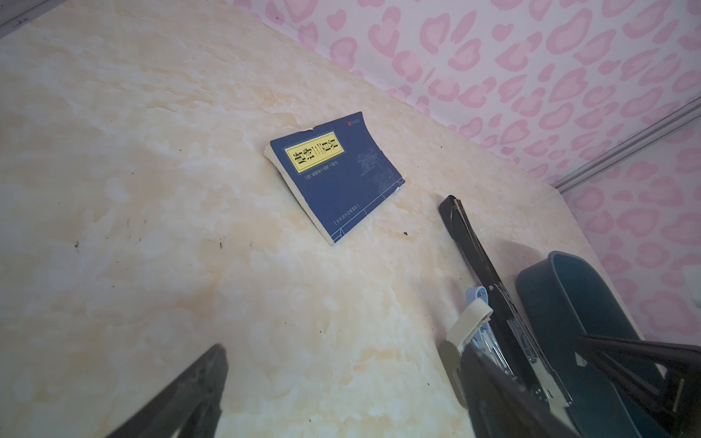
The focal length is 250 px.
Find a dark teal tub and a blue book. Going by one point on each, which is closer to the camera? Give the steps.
Dark teal tub: at (548, 289), depth ≈ 36.4 cm
Blue book: at (339, 174), depth ≈ 32.3 cm
Depths: 32.3 < 36.4
Closer to the camera: blue book
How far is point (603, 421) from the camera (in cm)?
29.5
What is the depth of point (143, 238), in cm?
20.1
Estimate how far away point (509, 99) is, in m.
0.591
